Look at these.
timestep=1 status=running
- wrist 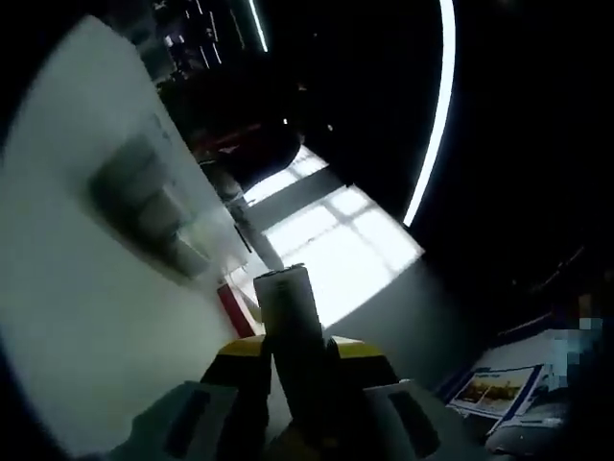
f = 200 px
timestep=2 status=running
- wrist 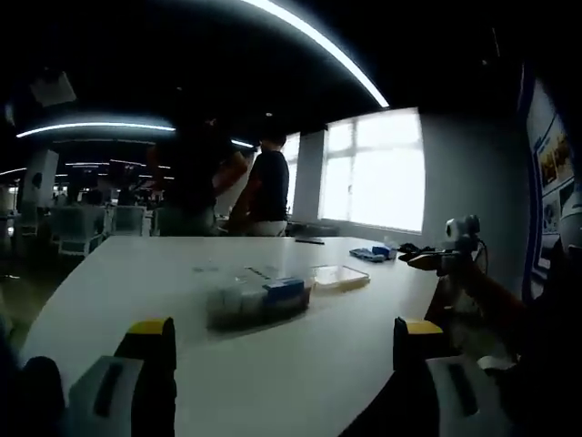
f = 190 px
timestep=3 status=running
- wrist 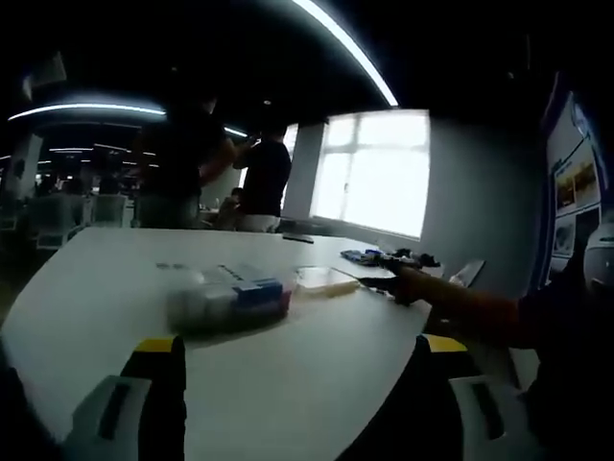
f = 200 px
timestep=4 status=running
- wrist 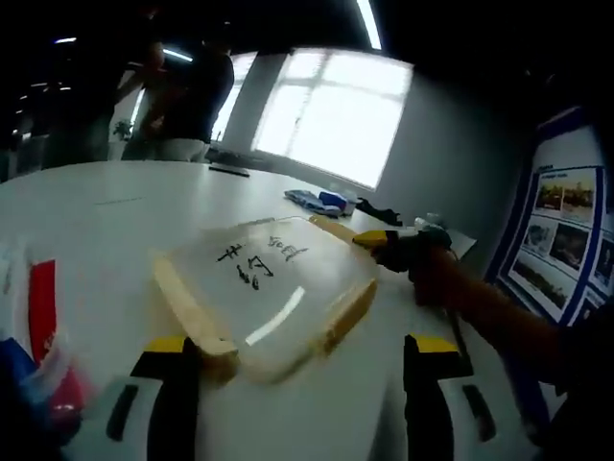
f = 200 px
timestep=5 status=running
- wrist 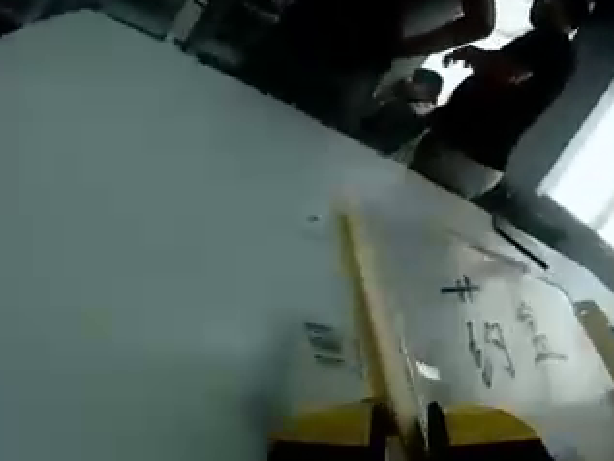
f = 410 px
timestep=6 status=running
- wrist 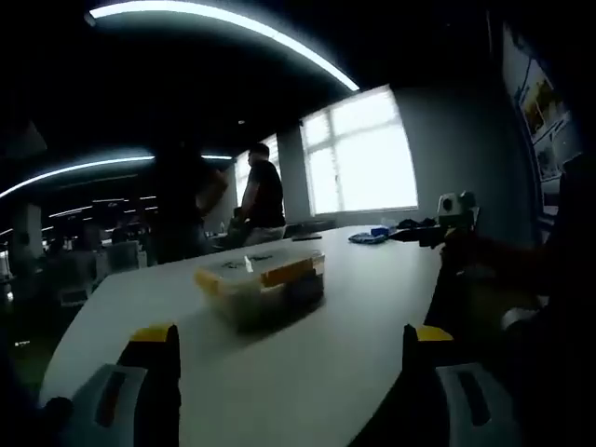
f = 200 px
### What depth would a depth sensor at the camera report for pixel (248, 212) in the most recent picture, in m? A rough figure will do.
1.6

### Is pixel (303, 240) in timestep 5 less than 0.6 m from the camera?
yes

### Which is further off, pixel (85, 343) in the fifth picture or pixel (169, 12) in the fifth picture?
pixel (169, 12) in the fifth picture

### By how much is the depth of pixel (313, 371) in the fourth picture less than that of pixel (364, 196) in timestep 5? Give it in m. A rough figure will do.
0.6

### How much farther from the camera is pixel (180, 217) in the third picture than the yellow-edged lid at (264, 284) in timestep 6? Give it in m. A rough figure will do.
0.8

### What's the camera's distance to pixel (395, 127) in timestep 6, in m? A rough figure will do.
2.1

